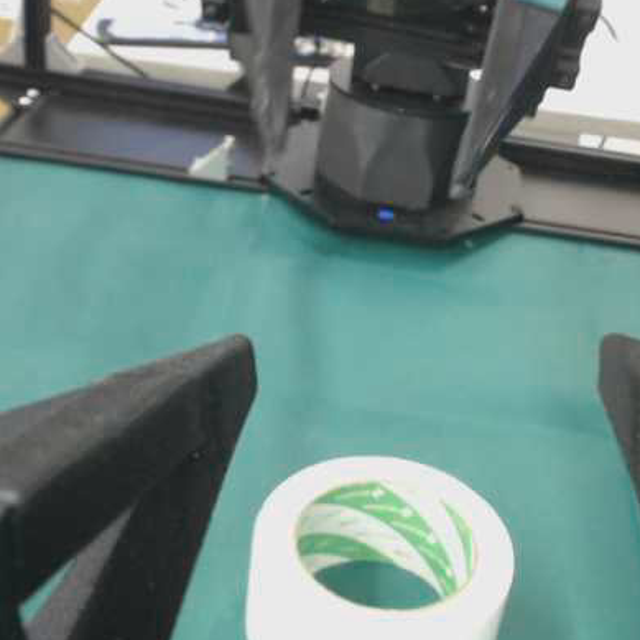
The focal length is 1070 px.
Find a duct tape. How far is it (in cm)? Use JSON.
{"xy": [385, 510], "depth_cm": 46.6}
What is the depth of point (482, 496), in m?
0.554
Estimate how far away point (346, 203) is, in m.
0.788
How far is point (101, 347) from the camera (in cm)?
61.3
